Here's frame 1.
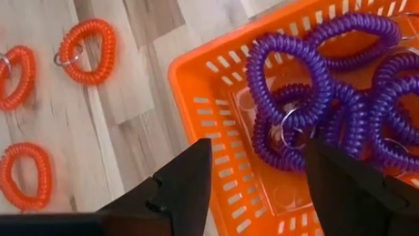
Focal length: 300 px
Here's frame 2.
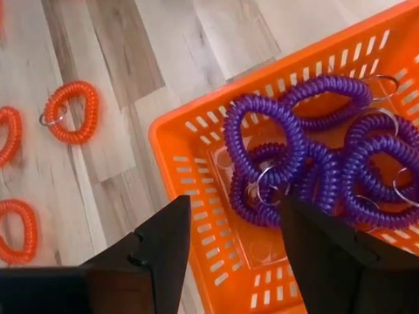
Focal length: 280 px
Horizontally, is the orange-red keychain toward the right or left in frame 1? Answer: Left.
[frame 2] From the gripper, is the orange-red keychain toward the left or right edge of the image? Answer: Left.
